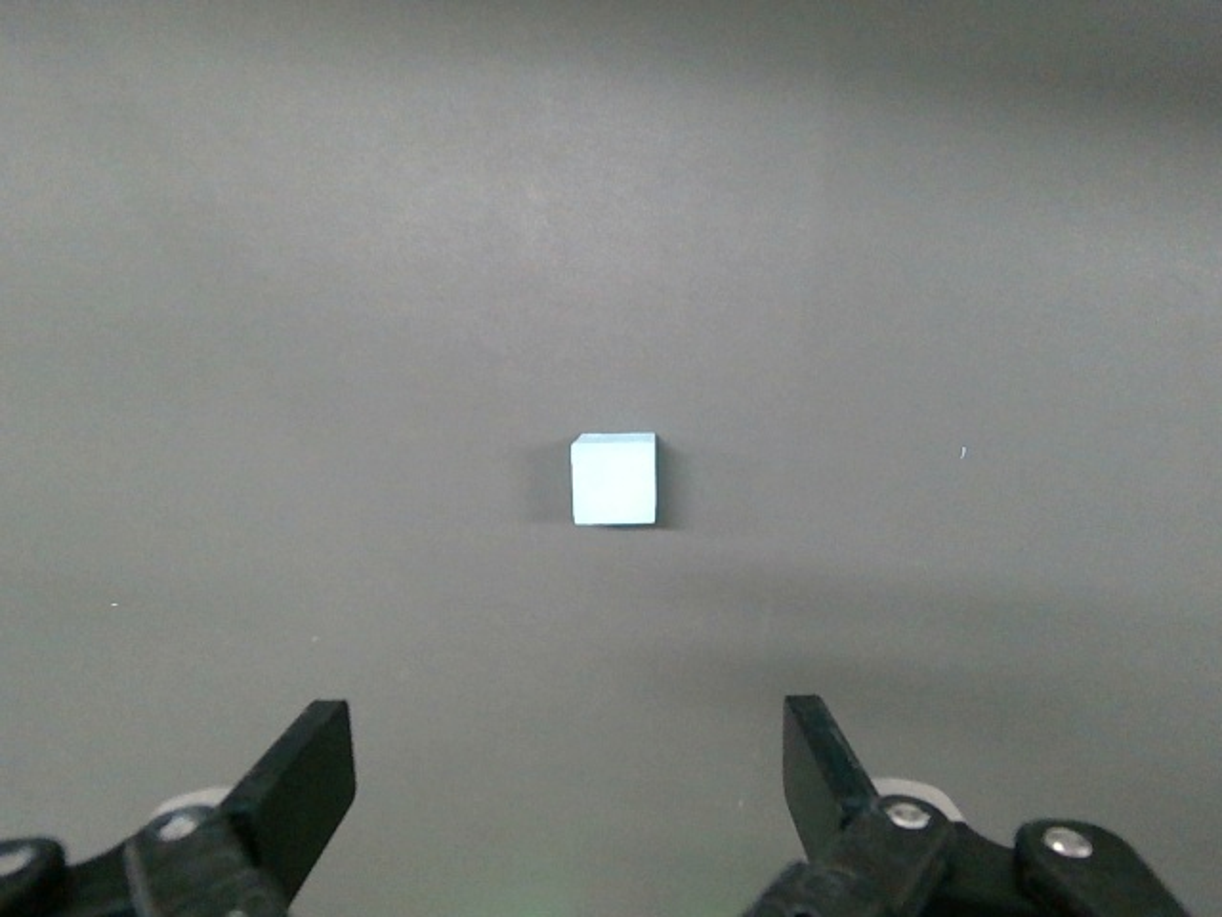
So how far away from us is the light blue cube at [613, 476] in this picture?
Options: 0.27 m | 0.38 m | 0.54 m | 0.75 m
0.54 m
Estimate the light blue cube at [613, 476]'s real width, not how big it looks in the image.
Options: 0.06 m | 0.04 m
0.06 m
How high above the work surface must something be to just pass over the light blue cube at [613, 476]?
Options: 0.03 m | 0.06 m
0.06 m
